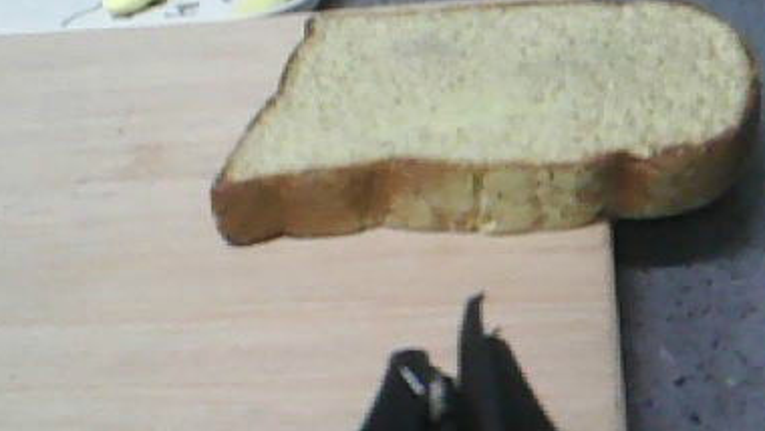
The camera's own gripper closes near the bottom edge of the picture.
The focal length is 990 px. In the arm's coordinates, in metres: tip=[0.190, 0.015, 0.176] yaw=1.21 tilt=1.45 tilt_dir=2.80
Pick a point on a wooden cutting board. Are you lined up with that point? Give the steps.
Wooden cutting board: pixel (35, 333)
Spot straight below the gripper: below the image
Offset right in the image ≈ -0.108 m
Offset up in the image ≈ 0.102 m
Image right, in the arm's axes = (cos(yaw), sin(yaw)) = (cos(1.21), sin(1.21)) = (0.353, 0.936)
Image up, in the arm's axes = (-sin(yaw), cos(yaw)) = (-0.936, 0.353)
Move = offset right * image right + offset up * image up = -0.108 * (0.353, 0.936) + 0.102 * (-0.936, 0.353) = (-0.134, -0.065) m
Target = tip + move = (0.190, 0.015) + (-0.134, -0.065) = (0.056, -0.050) m
Distance to move = sqrt((-0.134)^2 + (-0.065)^2) = 0.149 m
Lined up (within 0.02 m)? 0.149 >= 0.02, so no
